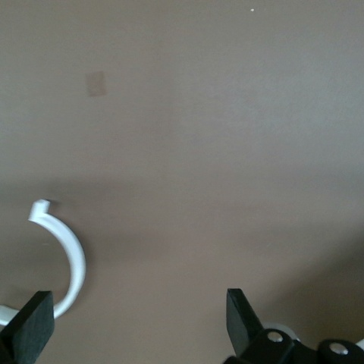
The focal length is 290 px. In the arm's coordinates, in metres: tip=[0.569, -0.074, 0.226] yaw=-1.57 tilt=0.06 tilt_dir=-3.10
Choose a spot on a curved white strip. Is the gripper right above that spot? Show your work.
Curved white strip: pixel (77, 261)
Where the gripper would land: (152, 205)
Error right in the picture ≈ -0.103 m
Error up in the picture ≈ -0.075 m
Picture right, in the arm's axes = (cos(yaw), sin(yaw)) = (cos(-1.57), sin(-1.57)) = (0.001, -1.000)
Picture up, in the arm's axes = (-sin(yaw), cos(yaw)) = (1.000, 0.001)
Move = error right · picture right + error up · picture up = -0.103 · (0.001, -1.000) + (-0.075) · (1.000, 0.001) = (-0.075, 0.103) m
New position = tip + move = (0.569, -0.074) + (-0.075, 0.103) = (0.494, 0.029) m
Length of the move = √((-0.075)² + 0.103²) = 0.127 m
Lined up (within 0.02 m)? 0.127 ≥ 0.02, so no
